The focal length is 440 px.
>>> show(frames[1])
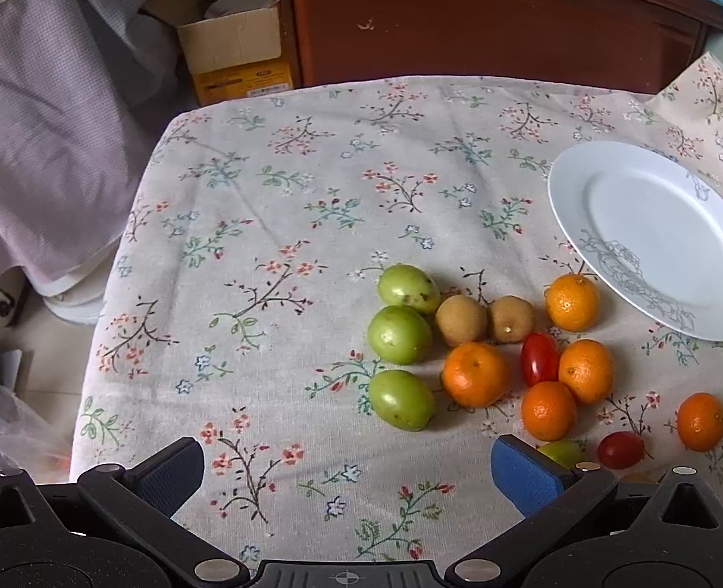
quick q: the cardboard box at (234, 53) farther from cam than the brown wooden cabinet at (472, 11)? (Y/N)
Y
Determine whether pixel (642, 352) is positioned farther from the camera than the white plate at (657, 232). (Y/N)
N
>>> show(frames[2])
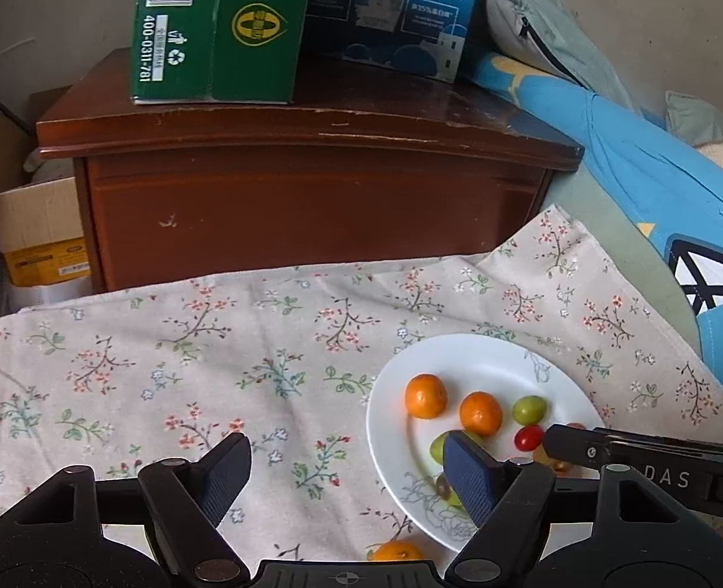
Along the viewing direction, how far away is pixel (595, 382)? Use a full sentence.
The camera sees pixel (595, 382) at a depth of 38.3 cm.
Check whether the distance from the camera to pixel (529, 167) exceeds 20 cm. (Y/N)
Y
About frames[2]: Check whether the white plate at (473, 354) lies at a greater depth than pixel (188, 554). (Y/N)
Y
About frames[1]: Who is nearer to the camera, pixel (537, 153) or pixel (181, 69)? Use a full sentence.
Weighing pixel (537, 153) against pixel (181, 69) for camera distance, the nearer is pixel (537, 153).
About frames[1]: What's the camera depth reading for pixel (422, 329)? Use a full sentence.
The camera depth at pixel (422, 329) is 22.0 cm.
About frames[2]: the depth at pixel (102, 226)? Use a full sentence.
Relative to the camera, pixel (102, 226) sits at a depth of 31.0 cm.
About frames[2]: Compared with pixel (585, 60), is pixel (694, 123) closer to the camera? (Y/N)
N
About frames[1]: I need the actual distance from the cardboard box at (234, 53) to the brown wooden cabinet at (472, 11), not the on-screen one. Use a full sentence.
The actual distance between the cardboard box at (234, 53) and the brown wooden cabinet at (472, 11) is close to 28.9 cm.
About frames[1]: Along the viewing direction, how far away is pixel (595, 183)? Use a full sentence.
Pixel (595, 183) is at a depth of 31.6 cm.
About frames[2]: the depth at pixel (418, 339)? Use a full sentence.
The depth of pixel (418, 339) is 38.0 cm.
